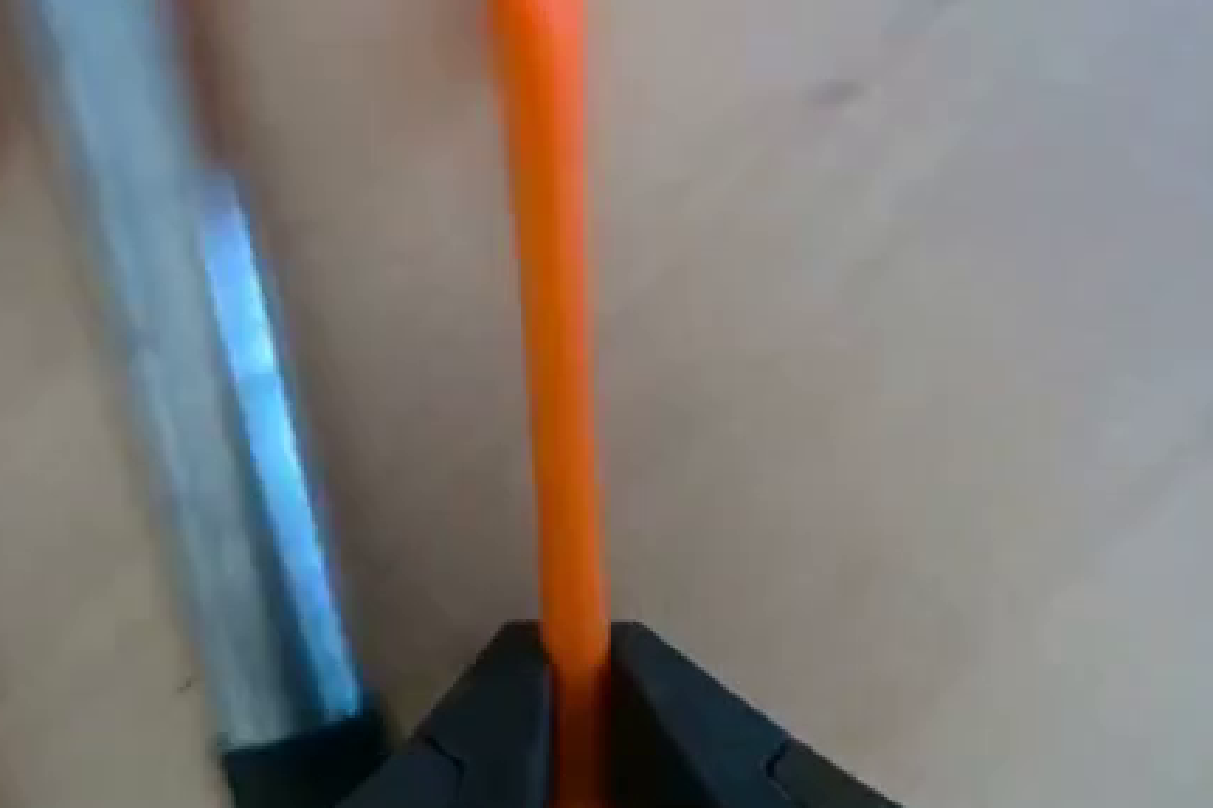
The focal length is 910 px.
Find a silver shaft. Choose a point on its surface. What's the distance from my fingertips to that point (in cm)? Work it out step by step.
Where the fingertips would meet: pixel (568, 663), depth: about 11.0 cm
Silver shaft: pixel (189, 311), depth: about 8.5 cm
Forward = object depth - fingertip depth = 8.5 - 11.0 = -2.5 cm
Right of the fingertips: about -3.8 cm
Down from the fingertips: about -3.7 cm
Distance = sqrt(forward^2 + right^2 + down^2) = sqrt((-2.5)^2 + (-3.8)^2 + (-3.7)^2) = 5.9 cm
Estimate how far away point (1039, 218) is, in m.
0.107
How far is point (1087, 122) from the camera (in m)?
0.106
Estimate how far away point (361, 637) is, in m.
0.106
